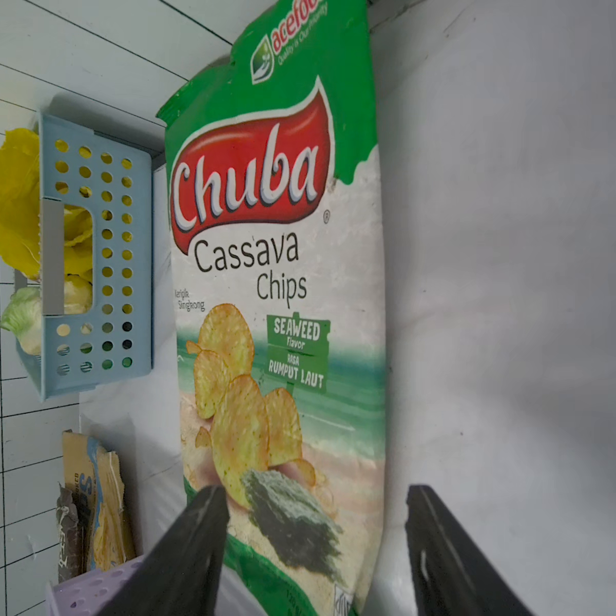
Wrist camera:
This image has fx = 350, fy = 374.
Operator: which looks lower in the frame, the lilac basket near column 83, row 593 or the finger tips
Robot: the lilac basket near column 83, row 593
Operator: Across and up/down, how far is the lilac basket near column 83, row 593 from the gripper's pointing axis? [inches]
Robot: left by 6.6, down by 7.6
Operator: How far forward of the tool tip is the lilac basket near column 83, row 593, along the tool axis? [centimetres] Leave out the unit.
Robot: 7.1
